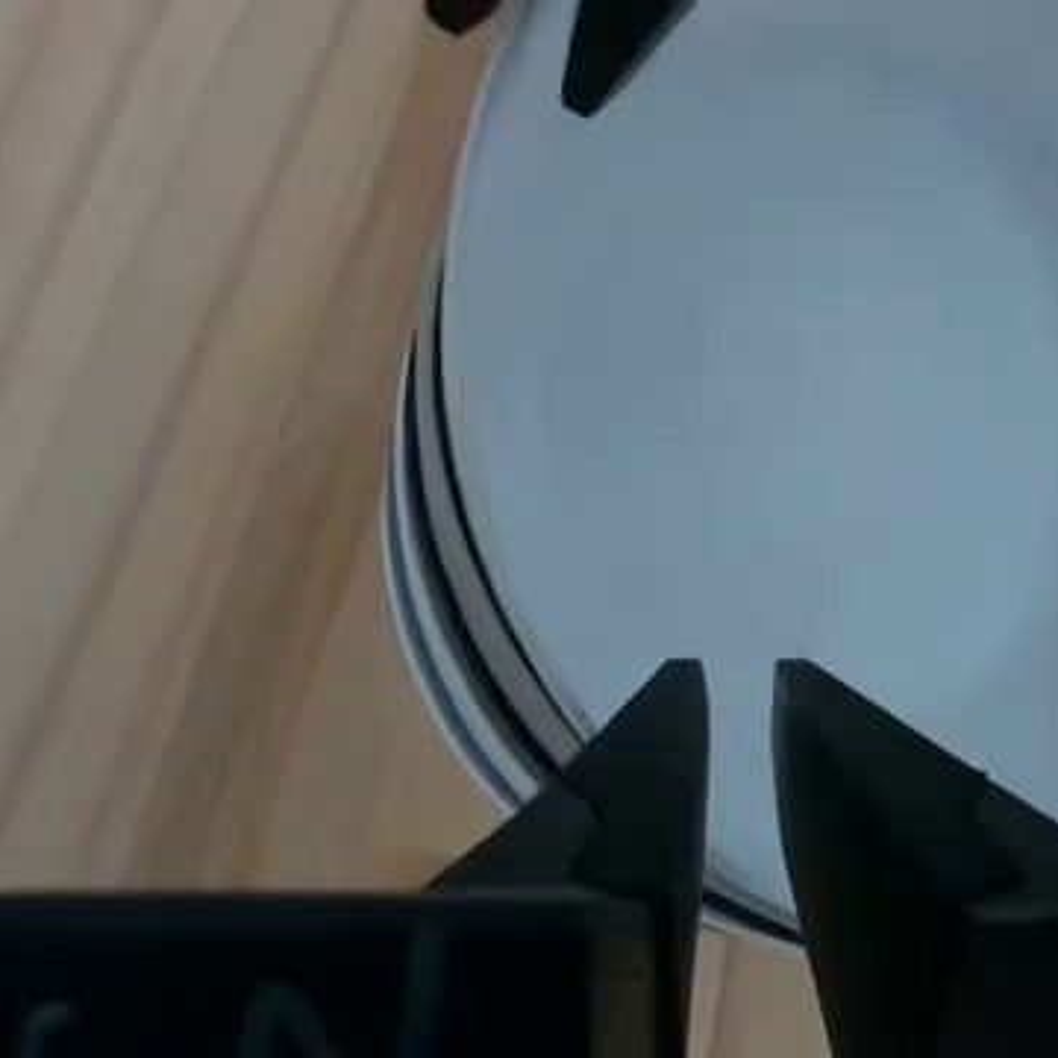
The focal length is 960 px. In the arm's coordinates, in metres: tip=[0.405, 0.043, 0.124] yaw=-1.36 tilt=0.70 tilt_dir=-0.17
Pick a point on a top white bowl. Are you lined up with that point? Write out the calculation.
Top white bowl: at (927, 339)
Where the gripper would land if lowered vertically: (542, 768)
Gap right in the picture ≈ 0.045 m
Gap up in the picture ≈ 0.067 m
Picture right, in the arm's axes = (cos(yaw), sin(yaw)) = (cos(-1.36), sin(-1.36)) = (0.209, -0.978)
Picture up, in the arm's axes = (-sin(yaw), cos(yaw)) = (0.978, 0.209)
Move = gap right × picture right + gap up × picture up = 0.045 × (0.209, -0.978) + 0.067 × (0.978, 0.209) = (0.075, -0.030) m
New position = tip + move = (0.405, 0.043) + (0.075, -0.030) = (0.480, 0.013) m
Length of the move = √(0.075² + (-0.030)²) = 0.081 m
Lined up (within 0.02 m)? 0.081 ≥ 0.02, so no
